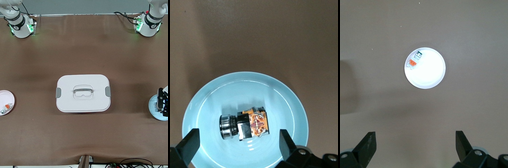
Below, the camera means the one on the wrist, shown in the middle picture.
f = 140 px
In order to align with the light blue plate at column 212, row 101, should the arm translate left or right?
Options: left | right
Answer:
left
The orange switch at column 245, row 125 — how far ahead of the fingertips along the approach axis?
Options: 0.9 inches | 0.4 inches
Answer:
0.9 inches
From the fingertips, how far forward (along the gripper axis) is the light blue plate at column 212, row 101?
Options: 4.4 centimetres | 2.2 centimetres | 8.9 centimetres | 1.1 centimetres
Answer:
4.4 centimetres
